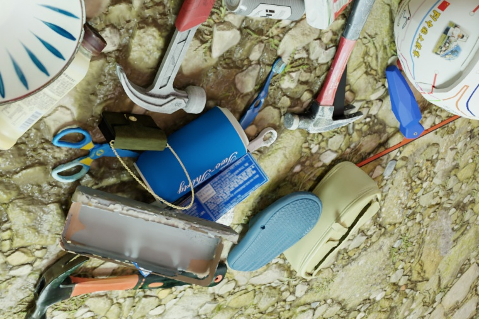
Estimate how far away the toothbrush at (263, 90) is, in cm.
84.9
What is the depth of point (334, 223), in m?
1.034
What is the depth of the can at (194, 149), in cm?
79.3
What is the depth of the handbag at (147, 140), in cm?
68.9
